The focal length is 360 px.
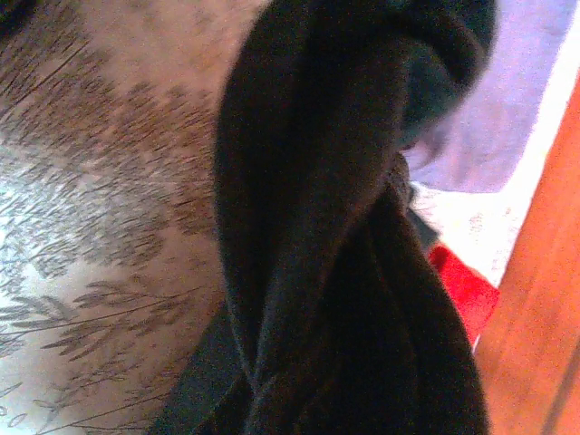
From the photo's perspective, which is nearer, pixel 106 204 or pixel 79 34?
pixel 79 34

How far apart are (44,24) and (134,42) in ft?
0.094

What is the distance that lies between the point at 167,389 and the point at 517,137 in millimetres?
374

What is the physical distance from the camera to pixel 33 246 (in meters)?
0.132

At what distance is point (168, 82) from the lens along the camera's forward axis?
0.482 ft

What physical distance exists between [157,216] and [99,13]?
0.081 m

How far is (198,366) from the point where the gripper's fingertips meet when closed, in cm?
12.6

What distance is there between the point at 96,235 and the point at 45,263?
21 mm

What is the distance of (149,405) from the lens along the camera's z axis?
189 mm

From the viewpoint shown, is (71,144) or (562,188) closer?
(71,144)

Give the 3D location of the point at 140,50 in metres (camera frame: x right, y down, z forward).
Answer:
(-0.058, -0.065, 0.137)

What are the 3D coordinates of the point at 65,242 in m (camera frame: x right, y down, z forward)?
(-0.089, 0.010, 0.139)

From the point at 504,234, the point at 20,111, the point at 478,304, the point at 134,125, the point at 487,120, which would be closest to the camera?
the point at 20,111

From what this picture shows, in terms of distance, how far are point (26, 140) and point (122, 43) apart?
0.049 m

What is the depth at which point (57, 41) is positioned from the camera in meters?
0.119

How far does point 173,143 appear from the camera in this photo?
0.156m

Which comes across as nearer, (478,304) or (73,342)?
(73,342)

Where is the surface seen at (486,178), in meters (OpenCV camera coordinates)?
(0.193, -0.038, 0.346)

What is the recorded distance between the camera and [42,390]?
0.491ft

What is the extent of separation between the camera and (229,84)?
0.164 meters

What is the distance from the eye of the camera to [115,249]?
153 mm

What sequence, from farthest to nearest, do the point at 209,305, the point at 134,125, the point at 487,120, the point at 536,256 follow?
the point at 536,256 → the point at 487,120 → the point at 209,305 → the point at 134,125

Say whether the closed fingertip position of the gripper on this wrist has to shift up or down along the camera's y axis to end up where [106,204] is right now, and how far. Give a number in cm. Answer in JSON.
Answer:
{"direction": "up", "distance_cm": 3.8}

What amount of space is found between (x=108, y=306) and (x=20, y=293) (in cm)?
3.4

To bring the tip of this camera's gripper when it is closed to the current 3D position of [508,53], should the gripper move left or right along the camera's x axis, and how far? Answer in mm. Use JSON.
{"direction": "right", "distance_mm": 184}

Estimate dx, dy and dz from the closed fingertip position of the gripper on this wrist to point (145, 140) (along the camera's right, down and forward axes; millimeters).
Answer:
(-63, -65, 52)

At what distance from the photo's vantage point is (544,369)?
572 millimetres
